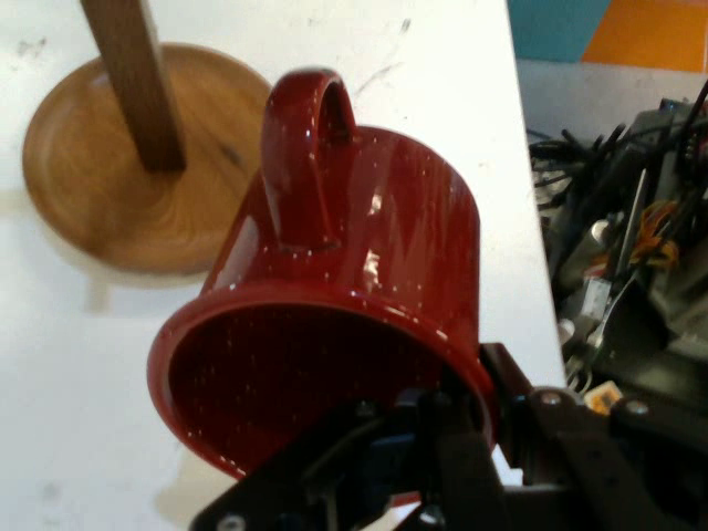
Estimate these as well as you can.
deeper of the surface at [260, 406] and the surface at [79, 409]: surface at [79, 409]
the surface at [139, 336] depth value (inches): 14
range to the surface at [126, 248] (inches): 14
camera-to-surface at [365, 240] distance (inches): 6
the surface at [457, 64] depth from viewpoint (inches): 17
the surface at [240, 365] depth estimate (inches): 8
the surface at [240, 365] → the surface at [365, 240] length (inches): 3
distance the surface at [79, 409] to the surface at [260, 406] (inches): 6
